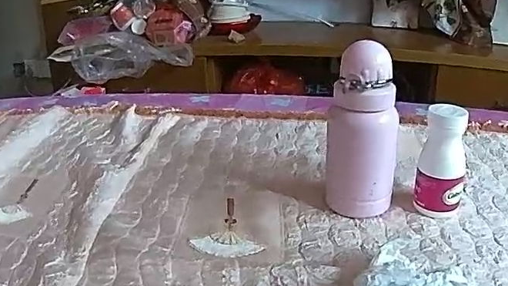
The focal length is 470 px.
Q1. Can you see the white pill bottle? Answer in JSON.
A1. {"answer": true}

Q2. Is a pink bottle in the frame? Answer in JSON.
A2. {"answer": true}

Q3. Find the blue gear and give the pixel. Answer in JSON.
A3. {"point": null}

